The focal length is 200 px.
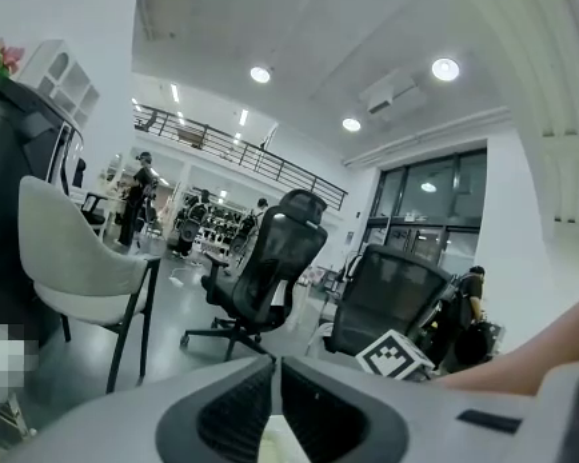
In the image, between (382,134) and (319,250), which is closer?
(319,250)

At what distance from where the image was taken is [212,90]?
525.6 cm

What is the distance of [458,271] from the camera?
11.229ft

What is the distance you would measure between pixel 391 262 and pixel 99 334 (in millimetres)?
1665

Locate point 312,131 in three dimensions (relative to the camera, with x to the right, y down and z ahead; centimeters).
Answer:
(79.9, -336.4, 653.6)

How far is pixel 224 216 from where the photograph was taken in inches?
227.60

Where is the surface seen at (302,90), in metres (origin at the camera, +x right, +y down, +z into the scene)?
(0.409, -4.118, 5.365)

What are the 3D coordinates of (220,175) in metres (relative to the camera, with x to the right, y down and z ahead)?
(-1.981, -1.673, 5.674)

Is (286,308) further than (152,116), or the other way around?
(152,116)

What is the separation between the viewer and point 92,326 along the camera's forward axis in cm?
81.6

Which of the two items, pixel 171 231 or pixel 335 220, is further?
pixel 335 220

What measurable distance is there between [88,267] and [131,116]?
407.4 centimetres

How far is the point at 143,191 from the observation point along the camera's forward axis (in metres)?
3.07

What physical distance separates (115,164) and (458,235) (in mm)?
6978

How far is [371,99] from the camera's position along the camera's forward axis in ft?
14.91

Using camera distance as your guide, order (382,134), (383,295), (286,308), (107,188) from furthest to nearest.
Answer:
(382,134) > (107,188) > (286,308) > (383,295)

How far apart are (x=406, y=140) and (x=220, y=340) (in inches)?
241.76

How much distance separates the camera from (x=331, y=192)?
22.218ft

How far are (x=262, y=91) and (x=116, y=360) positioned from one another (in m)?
6.87

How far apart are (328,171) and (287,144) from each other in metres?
1.65

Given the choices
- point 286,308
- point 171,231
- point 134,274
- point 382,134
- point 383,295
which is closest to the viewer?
point 134,274

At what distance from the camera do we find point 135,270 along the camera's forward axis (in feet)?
1.62

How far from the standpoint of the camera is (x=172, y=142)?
5.05 metres
